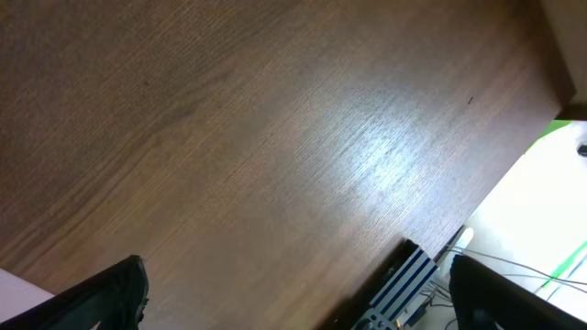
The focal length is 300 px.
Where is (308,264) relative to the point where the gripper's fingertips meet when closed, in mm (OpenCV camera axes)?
(23, 93, 284)

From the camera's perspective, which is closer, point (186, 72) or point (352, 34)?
point (186, 72)

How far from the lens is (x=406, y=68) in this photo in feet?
1.206

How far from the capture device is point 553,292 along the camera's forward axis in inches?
23.16

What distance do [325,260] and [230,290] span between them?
123 mm

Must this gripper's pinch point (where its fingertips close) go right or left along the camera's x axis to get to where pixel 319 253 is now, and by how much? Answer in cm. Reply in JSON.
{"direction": "right", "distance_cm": 3.7}

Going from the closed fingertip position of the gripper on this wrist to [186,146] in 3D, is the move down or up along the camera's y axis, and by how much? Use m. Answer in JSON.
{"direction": "up", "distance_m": 0.053}

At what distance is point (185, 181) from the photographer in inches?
12.16

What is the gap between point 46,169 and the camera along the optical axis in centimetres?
26.6

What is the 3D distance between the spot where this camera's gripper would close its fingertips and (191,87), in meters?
0.246

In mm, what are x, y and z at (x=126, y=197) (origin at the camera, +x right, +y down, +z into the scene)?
(-163, 33, 293)

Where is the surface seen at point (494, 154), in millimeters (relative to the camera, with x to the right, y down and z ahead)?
(310, -14, 448)

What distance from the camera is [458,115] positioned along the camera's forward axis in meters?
0.409

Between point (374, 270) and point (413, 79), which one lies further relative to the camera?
point (374, 270)

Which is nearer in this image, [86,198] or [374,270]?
[86,198]

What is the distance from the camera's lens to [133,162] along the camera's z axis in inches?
11.36

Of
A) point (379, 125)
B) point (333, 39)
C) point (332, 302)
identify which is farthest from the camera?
point (332, 302)

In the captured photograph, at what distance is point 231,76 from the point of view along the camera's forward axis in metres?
0.302

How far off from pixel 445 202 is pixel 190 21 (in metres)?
0.404

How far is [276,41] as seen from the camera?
1.016 ft

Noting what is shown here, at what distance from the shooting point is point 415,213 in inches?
16.52

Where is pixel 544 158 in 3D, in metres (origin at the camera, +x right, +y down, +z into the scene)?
(0.438, -0.010, 0.509)

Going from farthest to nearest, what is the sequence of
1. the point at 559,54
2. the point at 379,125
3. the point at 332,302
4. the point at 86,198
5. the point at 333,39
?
the point at 559,54 > the point at 332,302 > the point at 379,125 > the point at 333,39 > the point at 86,198

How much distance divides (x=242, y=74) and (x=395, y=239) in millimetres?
301

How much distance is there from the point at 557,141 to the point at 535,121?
3.77 inches

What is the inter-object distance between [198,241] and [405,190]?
0.902ft

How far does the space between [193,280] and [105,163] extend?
0.156 m
